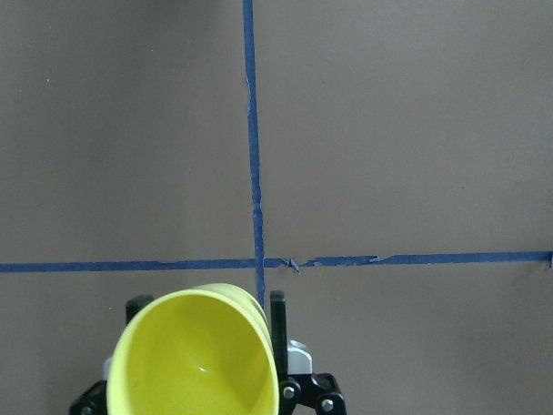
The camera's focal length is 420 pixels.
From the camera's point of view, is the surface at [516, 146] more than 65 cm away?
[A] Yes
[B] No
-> [B] No
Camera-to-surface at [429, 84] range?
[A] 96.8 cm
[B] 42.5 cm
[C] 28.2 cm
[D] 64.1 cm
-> [B] 42.5 cm
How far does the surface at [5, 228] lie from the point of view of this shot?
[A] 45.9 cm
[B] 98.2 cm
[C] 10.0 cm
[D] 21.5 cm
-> [A] 45.9 cm
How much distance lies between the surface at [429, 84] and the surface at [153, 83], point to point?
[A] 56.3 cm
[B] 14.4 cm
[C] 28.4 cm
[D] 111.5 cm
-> [C] 28.4 cm
